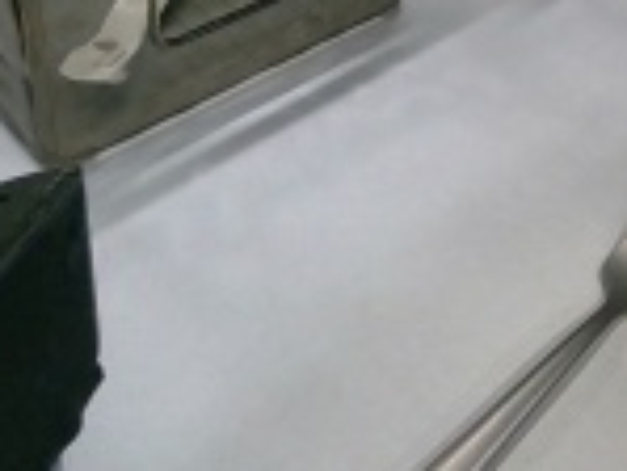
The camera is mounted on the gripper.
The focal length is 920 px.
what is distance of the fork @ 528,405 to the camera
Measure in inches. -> 9.3 in.
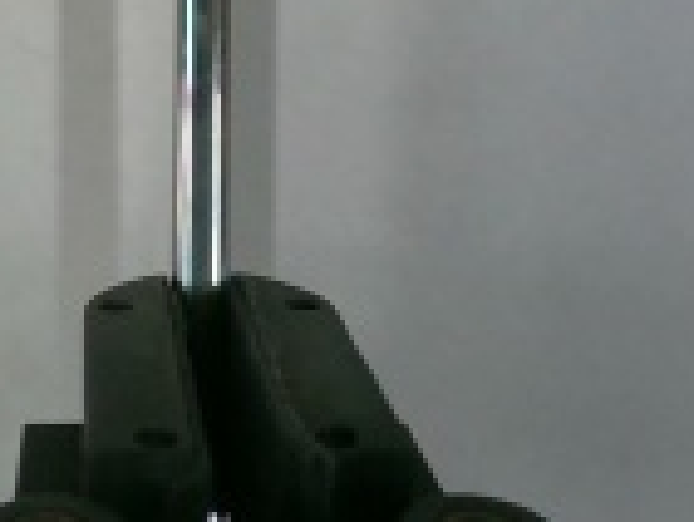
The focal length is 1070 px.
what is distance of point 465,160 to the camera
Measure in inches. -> 5.1 in.
